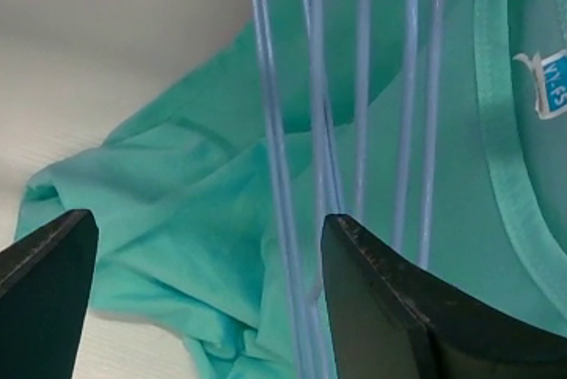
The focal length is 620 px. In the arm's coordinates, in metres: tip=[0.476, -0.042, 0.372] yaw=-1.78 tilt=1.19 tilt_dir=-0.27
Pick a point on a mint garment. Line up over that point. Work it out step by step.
Mint garment: pixel (542, 230)
Where the gripper would land: (161, 304)
Offset right in the picture ≈ 0.132 m
Offset up in the picture ≈ 0.013 m
Picture right, in the arm's axes = (cos(yaw), sin(yaw)) = (cos(-1.78), sin(-1.78)) = (-0.208, -0.978)
Picture up, in the arm's axes = (-sin(yaw), cos(yaw)) = (0.978, -0.208)
Move = offset right * picture right + offset up * picture up = 0.132 * (-0.208, -0.978) + 0.013 * (0.978, -0.208) = (-0.015, -0.132) m
Target = tip + move = (0.476, -0.042) + (-0.015, -0.132) = (0.461, -0.174) m
Length of the move = sqrt((-0.015)^2 + (-0.132)^2) = 0.133 m
Already lined up (within 0.02 m)? 0.133 >= 0.02, so no
